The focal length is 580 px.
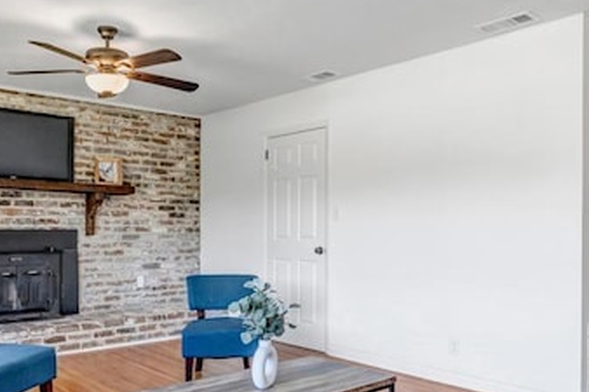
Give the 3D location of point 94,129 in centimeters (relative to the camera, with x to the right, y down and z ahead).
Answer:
(-198, -65, 573)

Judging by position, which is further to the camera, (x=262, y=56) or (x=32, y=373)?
(x=262, y=56)

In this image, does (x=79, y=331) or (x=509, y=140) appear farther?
(x=79, y=331)

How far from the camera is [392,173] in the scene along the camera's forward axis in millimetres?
4619

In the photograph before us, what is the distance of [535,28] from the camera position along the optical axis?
383 centimetres

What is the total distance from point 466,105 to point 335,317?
2044 millimetres

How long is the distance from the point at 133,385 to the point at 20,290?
1.76 meters

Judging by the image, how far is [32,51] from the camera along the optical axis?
415 cm

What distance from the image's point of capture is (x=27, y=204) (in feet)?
17.2

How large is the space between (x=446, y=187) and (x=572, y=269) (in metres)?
1.04

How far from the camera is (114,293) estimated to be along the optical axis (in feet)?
18.9

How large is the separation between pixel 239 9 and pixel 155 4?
479mm

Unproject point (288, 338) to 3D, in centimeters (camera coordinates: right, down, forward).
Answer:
(-6, 135, 540)

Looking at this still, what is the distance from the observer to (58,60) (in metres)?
4.41

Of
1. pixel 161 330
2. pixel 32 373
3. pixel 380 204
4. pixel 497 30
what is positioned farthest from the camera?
pixel 161 330

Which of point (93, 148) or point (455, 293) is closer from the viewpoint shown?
point (455, 293)

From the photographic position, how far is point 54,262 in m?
5.31

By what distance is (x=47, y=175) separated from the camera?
5.31 m

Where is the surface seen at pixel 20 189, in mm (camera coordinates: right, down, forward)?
(-2473, -58, 5129)

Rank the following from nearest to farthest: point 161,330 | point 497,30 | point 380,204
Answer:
point 497,30 → point 380,204 → point 161,330

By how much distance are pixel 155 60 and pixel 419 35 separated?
174 cm

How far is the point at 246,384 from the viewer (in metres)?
2.55

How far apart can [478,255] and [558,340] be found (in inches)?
29.4
